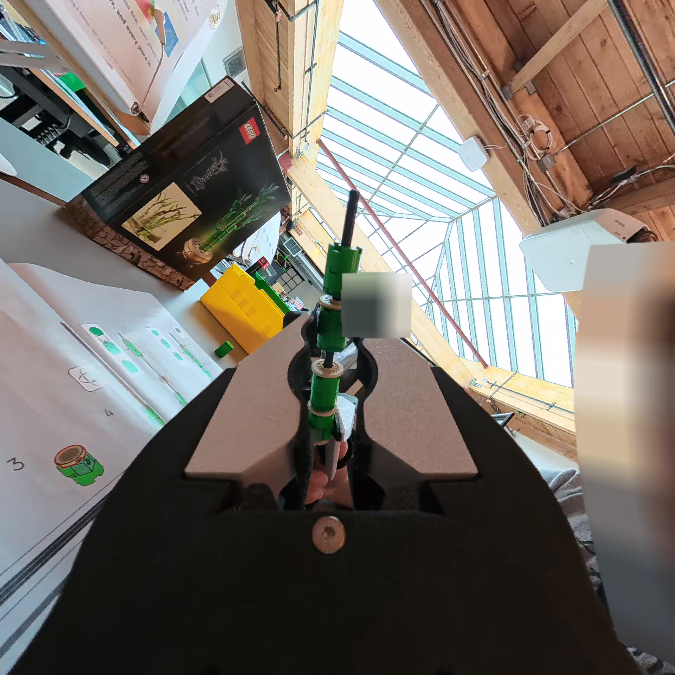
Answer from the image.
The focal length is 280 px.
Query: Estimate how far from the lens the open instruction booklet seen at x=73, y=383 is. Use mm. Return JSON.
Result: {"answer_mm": 148}
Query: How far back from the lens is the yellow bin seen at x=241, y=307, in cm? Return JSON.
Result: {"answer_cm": 56.5}
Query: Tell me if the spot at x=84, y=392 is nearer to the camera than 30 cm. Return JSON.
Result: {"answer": true}
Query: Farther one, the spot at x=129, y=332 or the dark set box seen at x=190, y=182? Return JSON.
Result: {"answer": "dark set box seen at x=190, y=182"}
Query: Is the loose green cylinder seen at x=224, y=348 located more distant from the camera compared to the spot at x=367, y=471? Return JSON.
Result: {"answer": true}
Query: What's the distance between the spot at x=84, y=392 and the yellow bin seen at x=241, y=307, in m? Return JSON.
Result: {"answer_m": 0.428}
